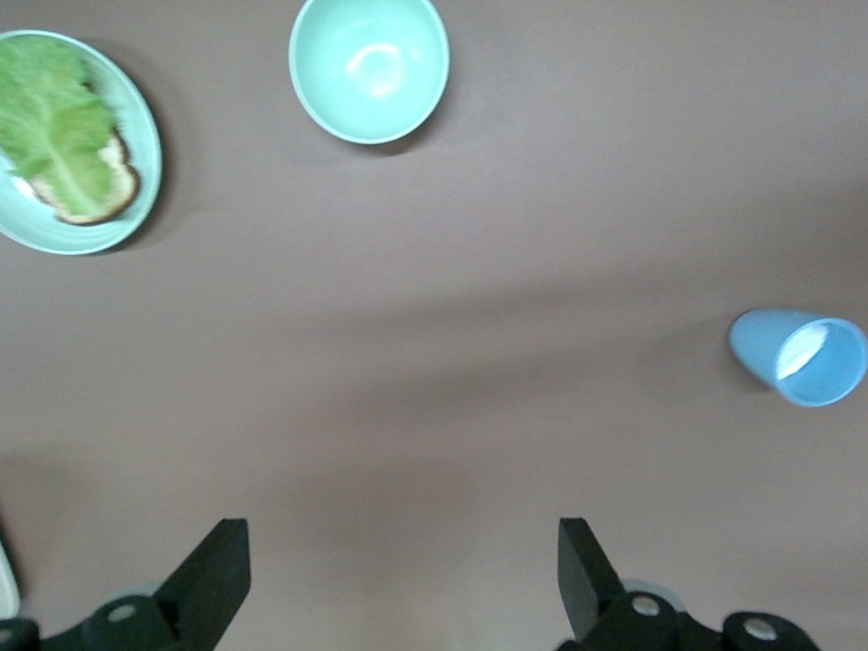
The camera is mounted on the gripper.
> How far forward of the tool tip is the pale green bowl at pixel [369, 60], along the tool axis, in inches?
13.6
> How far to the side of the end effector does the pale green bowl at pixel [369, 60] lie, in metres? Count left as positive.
0.054
